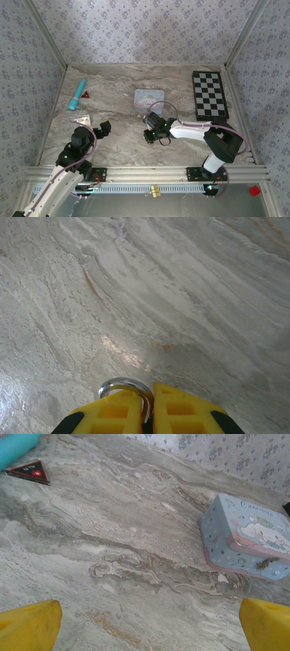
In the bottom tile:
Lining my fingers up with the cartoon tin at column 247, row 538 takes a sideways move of 156 millimetres to the right.
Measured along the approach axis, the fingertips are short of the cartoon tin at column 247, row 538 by 190 millimetres.
